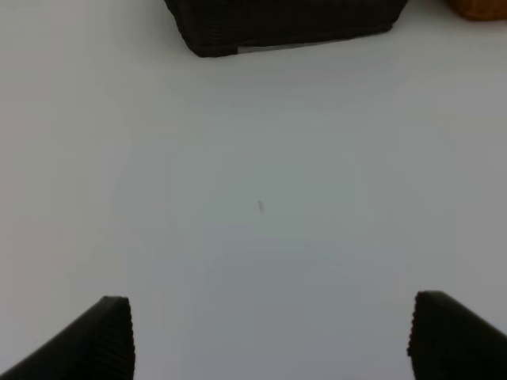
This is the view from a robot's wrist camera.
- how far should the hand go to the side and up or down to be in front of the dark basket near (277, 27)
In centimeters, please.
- 2.0 centimetres to the right and 3.7 centimetres up
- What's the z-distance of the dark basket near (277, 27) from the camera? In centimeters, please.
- 50.7 centimetres
